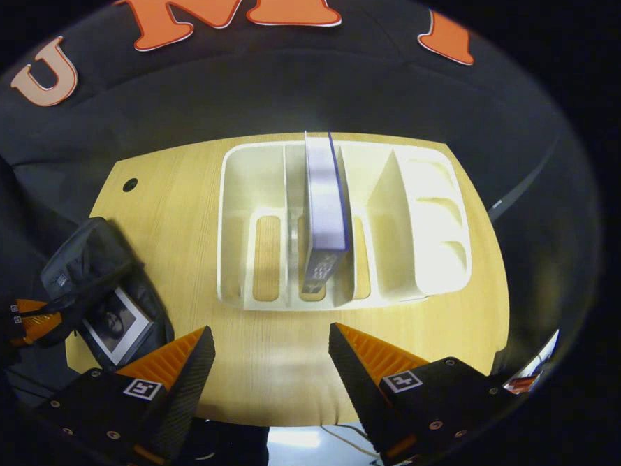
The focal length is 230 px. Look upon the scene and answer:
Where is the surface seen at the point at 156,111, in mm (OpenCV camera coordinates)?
(-343, -345, 366)

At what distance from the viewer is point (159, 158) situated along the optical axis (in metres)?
0.523

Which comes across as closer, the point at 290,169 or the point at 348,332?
the point at 348,332

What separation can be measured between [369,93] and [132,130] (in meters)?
0.605

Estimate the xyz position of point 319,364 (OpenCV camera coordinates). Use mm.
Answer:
(29, 252, 325)

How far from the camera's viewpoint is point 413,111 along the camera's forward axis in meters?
0.424

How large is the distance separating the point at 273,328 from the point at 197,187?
39.4 centimetres

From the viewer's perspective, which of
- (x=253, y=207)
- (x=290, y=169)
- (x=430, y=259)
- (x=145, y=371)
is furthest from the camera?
(x=253, y=207)

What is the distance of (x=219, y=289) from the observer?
0.259 meters

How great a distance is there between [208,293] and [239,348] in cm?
13.1

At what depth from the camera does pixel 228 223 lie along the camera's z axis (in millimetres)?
301

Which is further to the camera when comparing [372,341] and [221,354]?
[221,354]

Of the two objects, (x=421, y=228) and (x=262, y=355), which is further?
(x=262, y=355)

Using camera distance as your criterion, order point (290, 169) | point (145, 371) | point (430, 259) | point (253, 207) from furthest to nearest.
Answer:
point (253, 207) → point (290, 169) → point (430, 259) → point (145, 371)

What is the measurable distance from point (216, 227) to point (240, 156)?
19.7cm

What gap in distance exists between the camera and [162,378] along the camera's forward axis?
2.49 inches

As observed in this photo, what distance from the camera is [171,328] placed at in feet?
1.074

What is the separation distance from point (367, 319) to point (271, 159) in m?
0.335

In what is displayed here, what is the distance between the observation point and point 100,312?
268 millimetres

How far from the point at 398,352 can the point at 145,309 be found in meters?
0.430

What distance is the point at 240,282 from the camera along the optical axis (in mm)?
355

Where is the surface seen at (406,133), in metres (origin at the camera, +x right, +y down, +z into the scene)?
(0.276, -0.301, 0.517)

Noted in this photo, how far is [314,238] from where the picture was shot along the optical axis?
0.555 feet
